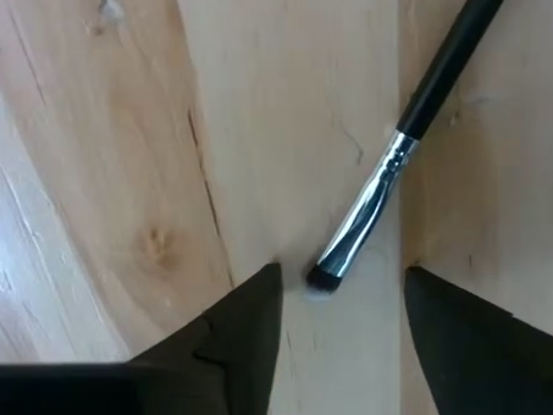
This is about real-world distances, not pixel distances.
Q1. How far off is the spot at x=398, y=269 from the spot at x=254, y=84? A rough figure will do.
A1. I get 6 centimetres.

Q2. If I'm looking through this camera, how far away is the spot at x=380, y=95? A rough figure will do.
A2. Roughly 8 centimetres.

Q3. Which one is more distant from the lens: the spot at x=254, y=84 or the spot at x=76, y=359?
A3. That's the spot at x=76, y=359.

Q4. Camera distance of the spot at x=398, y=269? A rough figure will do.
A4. I'd say 10 centimetres.

